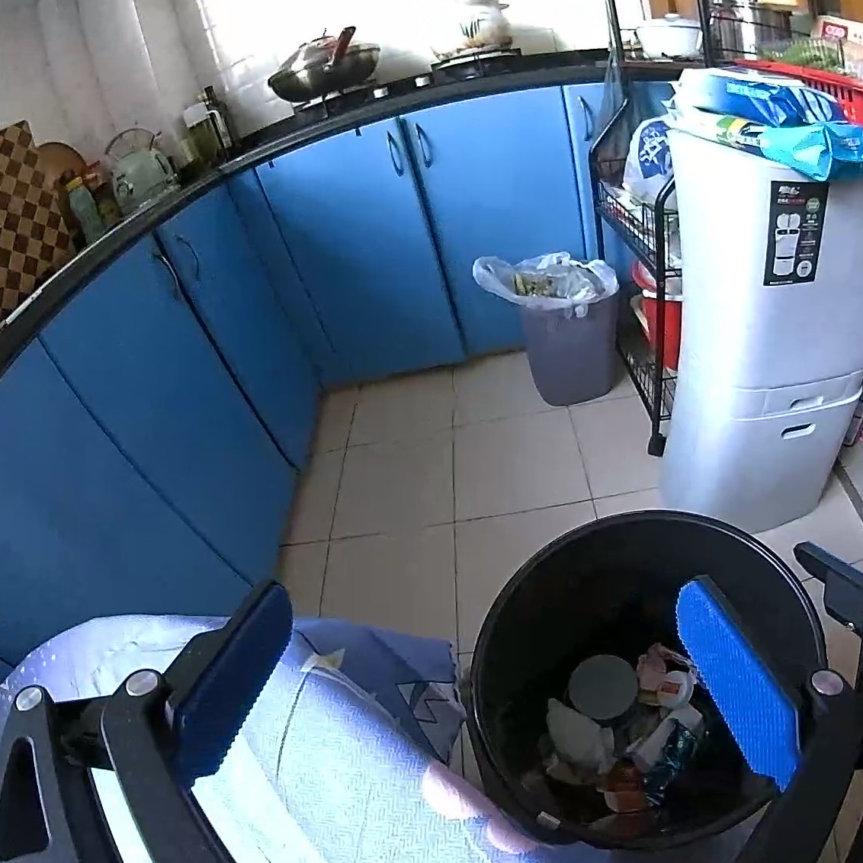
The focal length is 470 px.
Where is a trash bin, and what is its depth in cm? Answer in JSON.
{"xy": [567, 299], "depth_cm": 95.7}
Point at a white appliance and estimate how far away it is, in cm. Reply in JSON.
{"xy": [791, 264], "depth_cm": 43.4}
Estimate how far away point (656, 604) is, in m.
0.382
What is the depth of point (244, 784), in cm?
16.5
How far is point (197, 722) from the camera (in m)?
0.060
